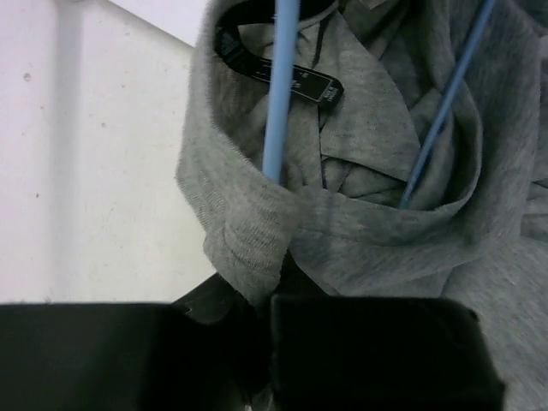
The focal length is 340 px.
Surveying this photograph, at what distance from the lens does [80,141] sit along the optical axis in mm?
259

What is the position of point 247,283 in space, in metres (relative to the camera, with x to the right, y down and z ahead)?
(-0.008, 0.021, 0.092)

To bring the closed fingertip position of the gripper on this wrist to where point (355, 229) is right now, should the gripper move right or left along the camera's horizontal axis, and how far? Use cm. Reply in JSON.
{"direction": "right", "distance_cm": 4.2}

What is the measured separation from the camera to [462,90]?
0.145 m

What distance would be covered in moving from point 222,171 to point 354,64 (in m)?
0.089

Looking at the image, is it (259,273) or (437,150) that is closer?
(259,273)

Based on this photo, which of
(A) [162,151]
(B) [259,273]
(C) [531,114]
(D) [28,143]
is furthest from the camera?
(D) [28,143]

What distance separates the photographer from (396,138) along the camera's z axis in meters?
0.153

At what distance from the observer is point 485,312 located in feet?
0.504

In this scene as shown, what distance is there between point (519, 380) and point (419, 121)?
0.127 meters

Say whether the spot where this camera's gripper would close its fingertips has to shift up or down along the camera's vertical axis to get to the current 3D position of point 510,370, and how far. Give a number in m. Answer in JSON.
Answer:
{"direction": "down", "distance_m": 0.059}

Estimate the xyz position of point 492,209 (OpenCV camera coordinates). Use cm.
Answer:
(9.3, 0.1, 14.2)

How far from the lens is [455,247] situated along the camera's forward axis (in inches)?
5.86

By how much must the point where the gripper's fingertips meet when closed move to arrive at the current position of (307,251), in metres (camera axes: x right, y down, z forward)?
(0.020, 0.004, 0.003)

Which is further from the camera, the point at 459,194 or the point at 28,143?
the point at 28,143

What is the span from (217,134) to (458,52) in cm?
11.8

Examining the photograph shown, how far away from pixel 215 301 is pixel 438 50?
5.64 inches

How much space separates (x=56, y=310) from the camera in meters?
0.034

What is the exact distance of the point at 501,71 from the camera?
139 mm

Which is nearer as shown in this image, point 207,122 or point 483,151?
point 207,122

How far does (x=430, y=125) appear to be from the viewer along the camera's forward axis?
15.2cm

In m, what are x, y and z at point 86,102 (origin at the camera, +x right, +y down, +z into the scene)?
(-0.143, -0.079, 0.250)

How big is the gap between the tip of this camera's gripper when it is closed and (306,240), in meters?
0.020

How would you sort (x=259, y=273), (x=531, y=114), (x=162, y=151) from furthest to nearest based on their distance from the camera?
(x=162, y=151)
(x=531, y=114)
(x=259, y=273)

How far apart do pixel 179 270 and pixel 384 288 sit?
157mm

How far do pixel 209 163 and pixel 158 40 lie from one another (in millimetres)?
163

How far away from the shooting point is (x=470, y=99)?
0.144 metres
